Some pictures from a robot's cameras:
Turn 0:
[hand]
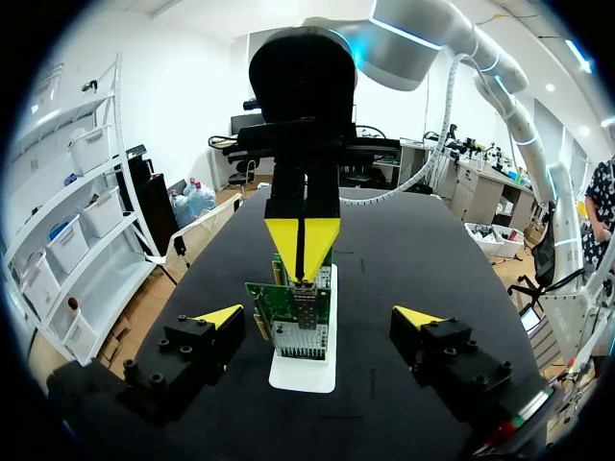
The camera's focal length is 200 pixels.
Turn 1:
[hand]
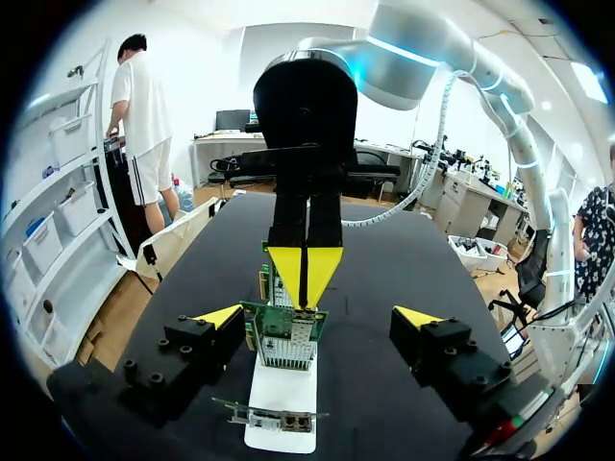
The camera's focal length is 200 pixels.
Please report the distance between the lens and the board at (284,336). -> About 15.8 centimetres.
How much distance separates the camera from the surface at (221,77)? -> Roughly 216.5 centimetres.
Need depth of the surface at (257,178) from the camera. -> Looks like 15.1 centimetres.
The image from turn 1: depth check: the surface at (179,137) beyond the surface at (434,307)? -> Yes
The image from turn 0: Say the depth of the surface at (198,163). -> Approximately 218.7 centimetres.
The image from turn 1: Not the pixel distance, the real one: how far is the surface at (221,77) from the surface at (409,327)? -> Best guess: 359.9 centimetres.
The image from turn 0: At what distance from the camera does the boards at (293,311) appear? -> It's 15.4 centimetres away.
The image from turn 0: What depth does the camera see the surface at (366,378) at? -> I'd say 20.1 centimetres.
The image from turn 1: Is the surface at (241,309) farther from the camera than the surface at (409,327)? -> Yes
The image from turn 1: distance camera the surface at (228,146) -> Looks like 270.5 centimetres.
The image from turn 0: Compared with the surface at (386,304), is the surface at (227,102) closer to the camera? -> No
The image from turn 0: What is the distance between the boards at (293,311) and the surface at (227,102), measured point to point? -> Around 342.1 centimetres.
